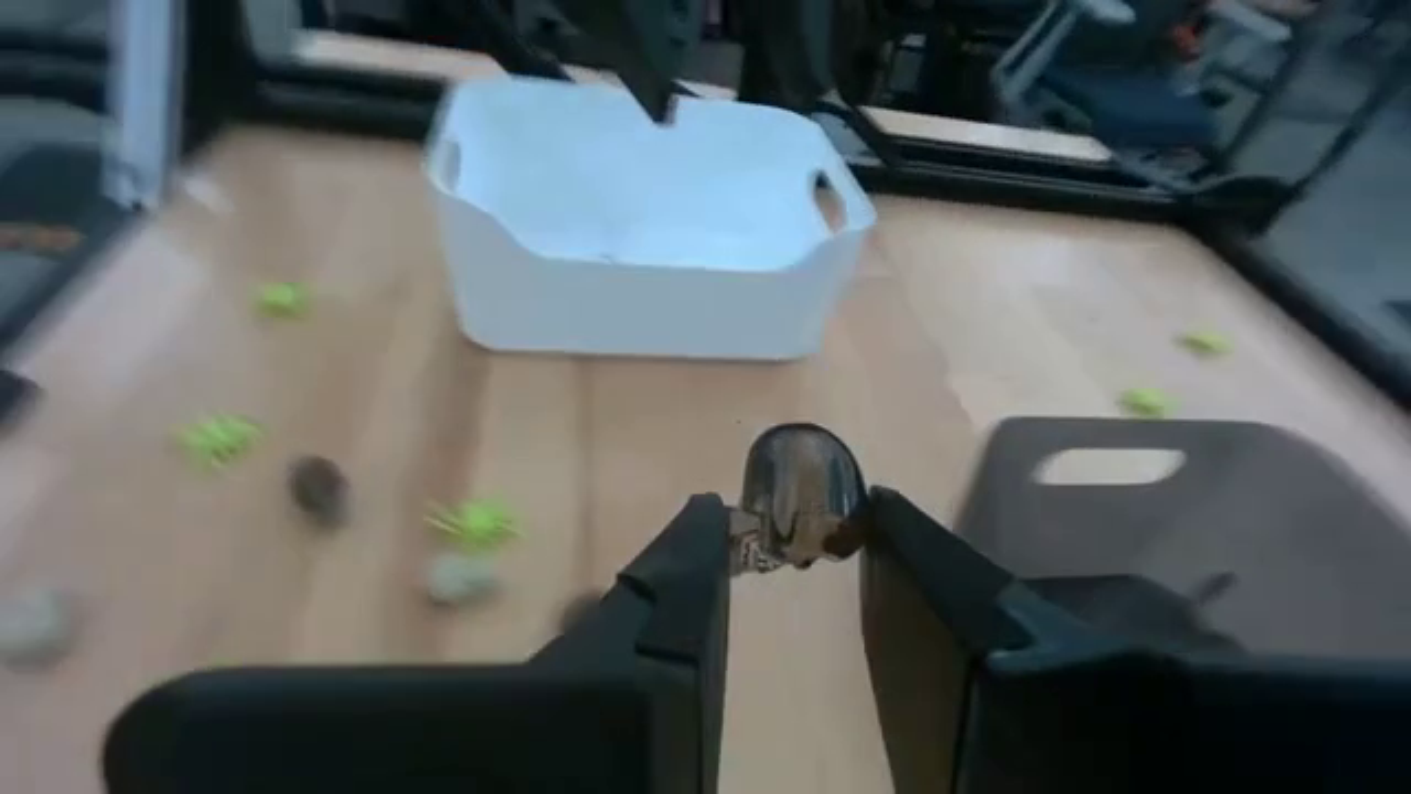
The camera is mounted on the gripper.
How far should the jaws open to grab the dark brown-black trinket near (x=799, y=490) in millimeters? About 18mm.
What's the depth of the dark brown-black trinket near (x=799, y=490) in this frame in millimeters? About 101mm.
